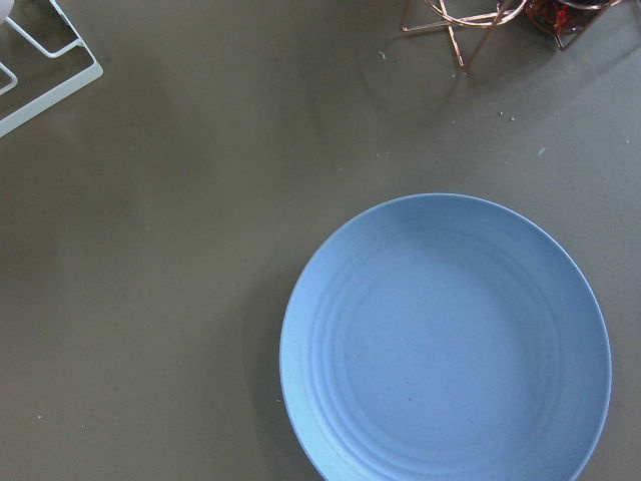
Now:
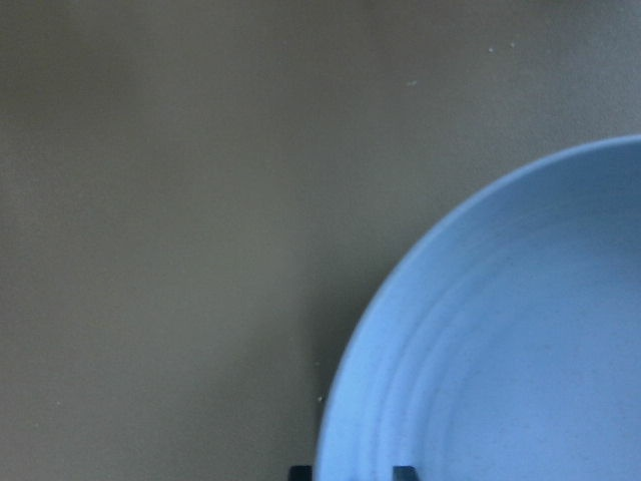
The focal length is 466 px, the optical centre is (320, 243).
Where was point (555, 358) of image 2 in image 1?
[399, 297]
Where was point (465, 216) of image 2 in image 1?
[354, 225]
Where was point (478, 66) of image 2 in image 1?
[371, 161]
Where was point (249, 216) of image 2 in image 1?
[259, 224]
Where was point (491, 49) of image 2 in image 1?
[377, 154]
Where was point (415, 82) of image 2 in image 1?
[341, 167]
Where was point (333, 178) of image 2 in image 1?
[300, 209]
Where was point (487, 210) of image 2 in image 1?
[364, 223]
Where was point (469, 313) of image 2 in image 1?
[359, 272]
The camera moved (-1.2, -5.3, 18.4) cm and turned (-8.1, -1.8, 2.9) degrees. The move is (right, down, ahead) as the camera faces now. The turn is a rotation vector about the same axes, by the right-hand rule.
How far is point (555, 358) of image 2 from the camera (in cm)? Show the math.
In image 1: (399, 297)
Lens distortion: small
Without the rotation = (399, 297) rotated by (8.1, 1.8, -2.9) degrees = (415, 227)
Disparity in x = 415 - 555 = -140 px
Pixels from centre = 415 - 320 = 95 px
Depth = (focal length × move right - pixels from centre × move ahead) / disparity = (466 × (-1.2) - 95 × 18.4) / (-140) = (-559.2 - 1748) / (-140) = -2307.2 / (-140) = 16.5 cm
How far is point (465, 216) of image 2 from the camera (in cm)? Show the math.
In image 1: (354, 225)
Lens distortion: small
Without the rotation = (354, 225) rotated by (8.1, 1.8, -2.9) degrees = (367, 156)
Disparity in x = 367 - 465 = -98 px
Pixels from centre = 367 - 320 = 47 px
Depth = (focal length × move right - pixels from centre × move ahead) / disparity = (466 × (-1.2) - 47 × 18.4) / (-98) = (-559.2 - 864.8) / (-98) = -1424 / (-98) = 14.5 cm
